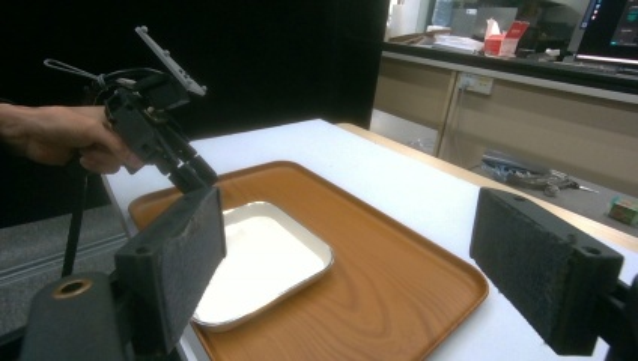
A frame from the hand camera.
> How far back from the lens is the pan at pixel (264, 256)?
Approximately 36.3 centimeters
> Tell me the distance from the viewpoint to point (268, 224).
Approximately 41.5 centimeters
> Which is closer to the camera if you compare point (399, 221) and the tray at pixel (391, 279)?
The tray at pixel (391, 279)
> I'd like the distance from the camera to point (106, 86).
Approximately 32.3 centimeters
